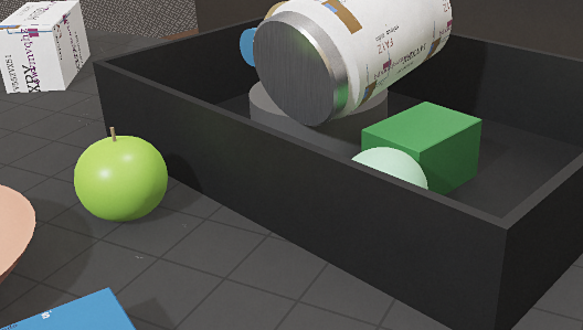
- sensor-to-jar at (x=351, y=38) distance: 410mm
- sensor-to-spot at (x=340, y=73) distance: 409mm
- sensor-to-spot at (x=198, y=80) distance: 606mm
